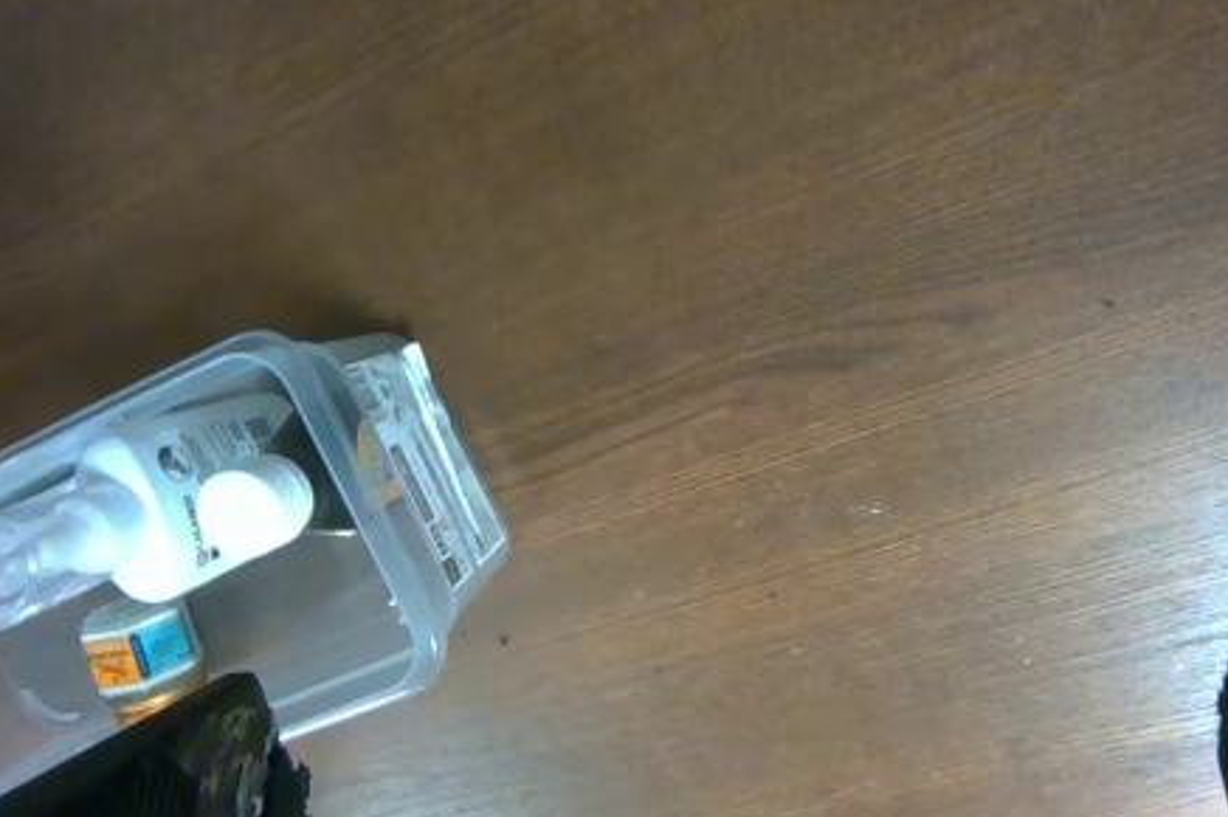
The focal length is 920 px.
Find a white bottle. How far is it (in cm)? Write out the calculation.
Location: (119, 531)
Endpoints: (111, 434), (154, 601)
Apparent span = √((154 - 111)² + (601 - 434)²) = 172 px
Real span ≈ 6.0 cm
Depth = focal length · real span / apparent span = 920 · 6.0 / 172 = 32.1 cm
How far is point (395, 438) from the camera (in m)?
0.337
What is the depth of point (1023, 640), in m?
0.373
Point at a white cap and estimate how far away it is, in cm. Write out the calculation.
Location: (257, 500)
Endpoints: (204, 530), (312, 481)
Apparent span = √((312 - 204)² + (530 - 481)²) = 119 px
Real span ≈ 3.6 cm
Depth = focal length · real span / apparent span = 920 · 3.6 / 119 = 27.8 cm
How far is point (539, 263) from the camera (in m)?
0.375
